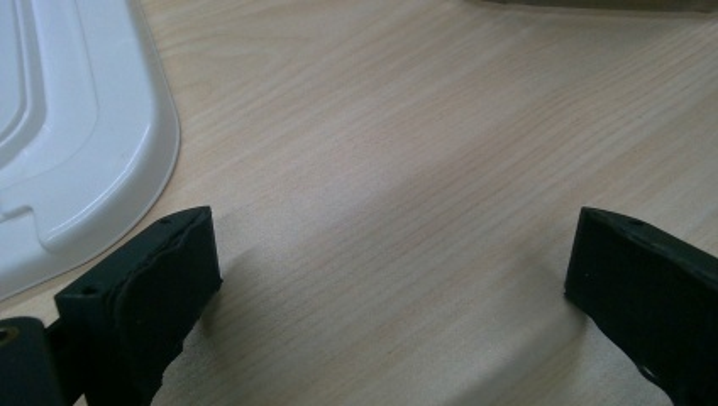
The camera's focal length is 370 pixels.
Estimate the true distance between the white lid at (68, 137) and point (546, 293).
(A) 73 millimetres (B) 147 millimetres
B
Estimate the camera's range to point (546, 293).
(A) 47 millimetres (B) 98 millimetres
B
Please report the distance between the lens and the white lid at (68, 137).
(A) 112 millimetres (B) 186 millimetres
A
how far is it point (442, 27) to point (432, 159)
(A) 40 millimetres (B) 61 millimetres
B
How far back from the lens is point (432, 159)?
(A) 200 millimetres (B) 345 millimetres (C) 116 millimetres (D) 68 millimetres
C
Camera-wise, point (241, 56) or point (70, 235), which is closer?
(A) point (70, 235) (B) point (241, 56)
A
